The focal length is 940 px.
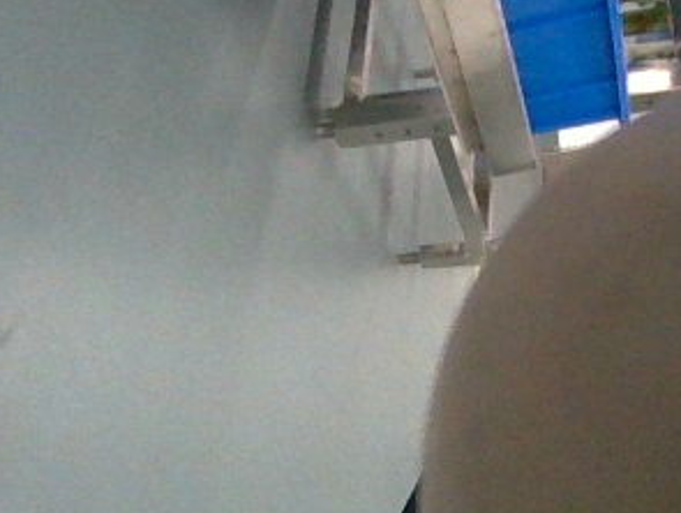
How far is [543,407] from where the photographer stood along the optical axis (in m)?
0.073

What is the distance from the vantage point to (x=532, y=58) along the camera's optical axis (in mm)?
1212

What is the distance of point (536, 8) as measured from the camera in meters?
1.138

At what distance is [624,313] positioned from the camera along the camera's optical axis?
71 mm

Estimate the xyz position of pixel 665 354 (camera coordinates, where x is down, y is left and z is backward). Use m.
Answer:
(0.007, -0.024, -0.067)

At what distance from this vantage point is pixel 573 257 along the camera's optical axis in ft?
0.247

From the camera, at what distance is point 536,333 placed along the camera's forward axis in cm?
7.5

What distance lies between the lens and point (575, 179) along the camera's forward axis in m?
0.081

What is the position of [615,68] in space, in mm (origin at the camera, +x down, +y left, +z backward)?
(-253, -367, -1205)

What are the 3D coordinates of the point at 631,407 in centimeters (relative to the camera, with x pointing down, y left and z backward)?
(1.1, -2.2, -6.8)

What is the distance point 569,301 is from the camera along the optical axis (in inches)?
2.92

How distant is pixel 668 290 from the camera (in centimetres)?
6.9
